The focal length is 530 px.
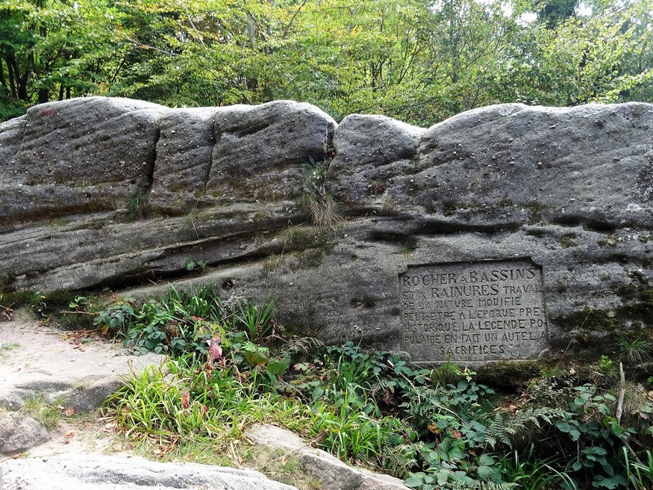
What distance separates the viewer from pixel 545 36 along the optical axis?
10744 millimetres

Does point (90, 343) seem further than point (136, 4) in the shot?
No

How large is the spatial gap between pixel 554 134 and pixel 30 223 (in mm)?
6084

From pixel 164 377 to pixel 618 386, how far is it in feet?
12.5

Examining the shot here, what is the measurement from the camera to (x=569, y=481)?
4.00 meters

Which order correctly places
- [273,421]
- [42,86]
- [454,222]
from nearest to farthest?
[273,421]
[454,222]
[42,86]

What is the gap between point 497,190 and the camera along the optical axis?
17.2 feet

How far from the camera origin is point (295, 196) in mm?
5885

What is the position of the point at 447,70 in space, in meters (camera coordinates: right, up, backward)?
(2.75, 3.94, -12.07)

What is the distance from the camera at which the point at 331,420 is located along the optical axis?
13.7 ft

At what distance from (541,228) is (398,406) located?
7.10 feet

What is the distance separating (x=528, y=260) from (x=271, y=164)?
2.95 meters

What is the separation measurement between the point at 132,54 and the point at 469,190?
33.6ft

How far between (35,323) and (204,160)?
104 inches

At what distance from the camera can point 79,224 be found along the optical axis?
21.1 ft

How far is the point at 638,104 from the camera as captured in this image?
4.98m

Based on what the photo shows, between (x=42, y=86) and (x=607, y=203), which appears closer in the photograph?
(x=607, y=203)

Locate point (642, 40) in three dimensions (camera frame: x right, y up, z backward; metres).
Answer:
(6.51, 4.20, -10.86)

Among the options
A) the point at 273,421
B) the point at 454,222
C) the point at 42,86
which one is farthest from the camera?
the point at 42,86

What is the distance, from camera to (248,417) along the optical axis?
4.16 metres

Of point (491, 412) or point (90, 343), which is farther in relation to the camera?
point (90, 343)

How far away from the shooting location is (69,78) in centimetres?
1235

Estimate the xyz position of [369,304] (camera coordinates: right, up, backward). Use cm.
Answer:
(43, -60, -530)
